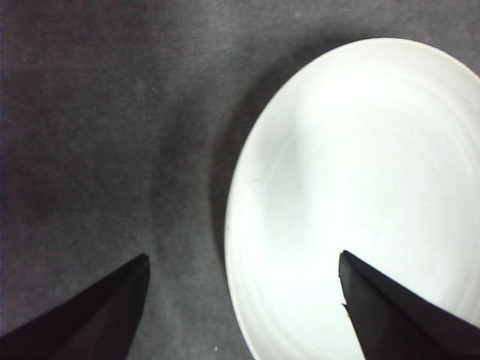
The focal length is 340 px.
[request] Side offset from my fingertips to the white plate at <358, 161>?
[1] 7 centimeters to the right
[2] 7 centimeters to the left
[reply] [1]
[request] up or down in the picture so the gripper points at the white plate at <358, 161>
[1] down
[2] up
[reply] [2]
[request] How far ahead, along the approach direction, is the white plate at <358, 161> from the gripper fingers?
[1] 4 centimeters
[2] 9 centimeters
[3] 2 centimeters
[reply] [2]
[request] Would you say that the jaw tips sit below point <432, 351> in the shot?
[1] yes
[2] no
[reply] [2]
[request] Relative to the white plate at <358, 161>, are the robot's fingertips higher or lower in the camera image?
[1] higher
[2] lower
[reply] [2]
